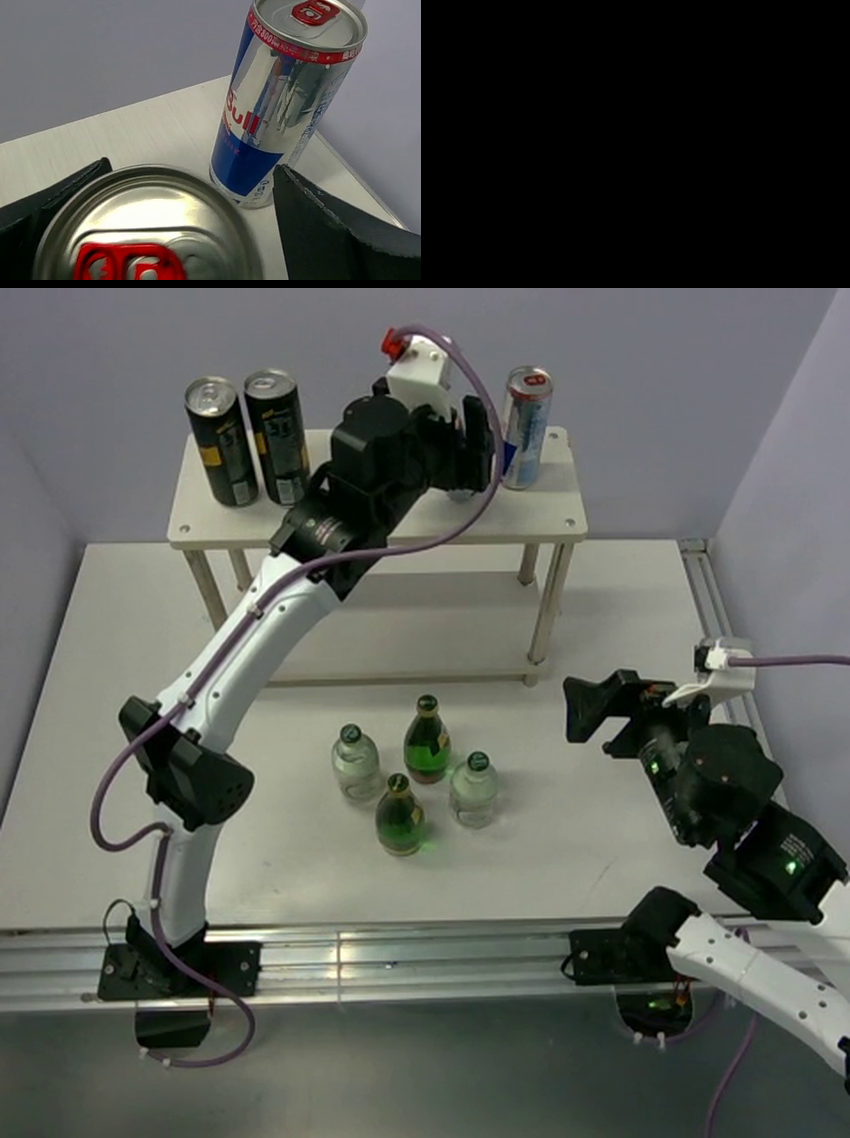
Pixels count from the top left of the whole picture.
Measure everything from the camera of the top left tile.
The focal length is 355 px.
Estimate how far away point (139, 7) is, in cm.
39.3
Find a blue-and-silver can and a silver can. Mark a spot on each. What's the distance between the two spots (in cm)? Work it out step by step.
Blue-and-silver can: pixel (288, 90), depth ≈ 16.2 cm
Silver can: pixel (148, 271), depth ≈ 9.2 cm
Offset in the image plane ≈ 7.6 cm
Depth offset = 16.2 − 9.2 = 7.0 cm
Distance = √(offset in the image plane² + depth offset²) = √(7.6² + 7.0²) = 10.3 cm
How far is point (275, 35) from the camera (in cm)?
14.9
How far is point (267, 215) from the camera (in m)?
0.238
